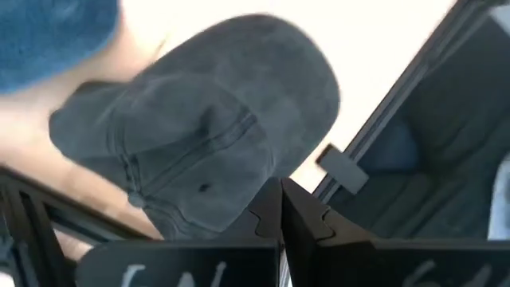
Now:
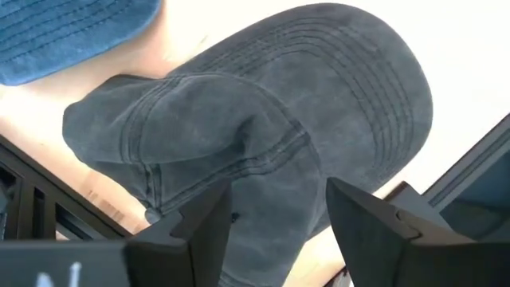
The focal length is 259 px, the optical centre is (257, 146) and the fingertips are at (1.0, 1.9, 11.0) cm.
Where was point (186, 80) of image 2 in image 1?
[153, 82]
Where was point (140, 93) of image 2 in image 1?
[115, 96]
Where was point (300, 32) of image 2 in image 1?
[239, 38]
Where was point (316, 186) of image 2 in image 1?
[265, 153]
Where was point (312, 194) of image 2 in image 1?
[263, 159]
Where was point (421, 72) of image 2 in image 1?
[328, 63]
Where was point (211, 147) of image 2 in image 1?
[182, 133]
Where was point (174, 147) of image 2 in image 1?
[152, 136]
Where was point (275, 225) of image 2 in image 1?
[237, 185]
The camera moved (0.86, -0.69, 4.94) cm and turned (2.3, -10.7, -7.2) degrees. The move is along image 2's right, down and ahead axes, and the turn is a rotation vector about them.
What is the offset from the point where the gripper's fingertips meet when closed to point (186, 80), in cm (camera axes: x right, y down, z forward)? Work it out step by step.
Same point in image 1: (153, 82)
Lens distortion: small
Without the rotation = (153, 82) rotated by (-2.3, 10.7, 7.2) degrees = (214, 87)
Shift in x = 214 - 186 = 28 px
Pixels from centre = 214 - 257 = -43 px
Depth = (focal length · move right - pixels from centre · move ahead) / shift = (259 · 0.86 - (-43) · 4.94) / 28 = (222.74 - (-212.42)) / 28 = 435.16 / 28 = 15.5 cm
Right of the camera = (x - centre x) · depth / focal length = (186 - 257) · 15.5 / 259 = -4.2 cm
Down from the camera = (y - centre y) · depth / focal length = (80 - 146) · 15.5 / 259 = -3.9 cm
Offset = (right, down, depth) - fingertips = (-4.2, -3.9, 15.5) - (1.0, 1.9, 11.0) = (-5.2, -5.8, 4.5) cm
Would closing now pinch that exact spot? no
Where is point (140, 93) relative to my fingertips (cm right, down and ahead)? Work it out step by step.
Same point in image 1: (115, 96)
Lens distortion: small
Without the rotation = (115, 96) rotated by (-2.3, 10.7, 7.2) degrees = (179, 97)
Shift in x = 179 - 140 = 39 px
Pixels from centre = 179 - 257 = -78 px
Depth = (focal length · move right - pixels from centre · move ahead) / shift = (259 · 0.86 - (-78) · 4.94) / 39 = (222.74 - (-385.32)) / 39 = 608.06 / 39 = 15.6 cm
Right of the camera = (x - centre x) · depth / focal length = (140 - 257) · 15.6 / 259 = -7.0 cm
Down from the camera = (y - centre y) · depth / focal length = (93 - 146) · 15.6 / 259 = -3.2 cm
Offset = (right, down, depth) - fingertips = (-7.0, -3.2, 15.6) - (1.0, 1.9, 11.0) = (-8.0, -5.1, 4.6) cm
Would closing now pinch that exact spot? no
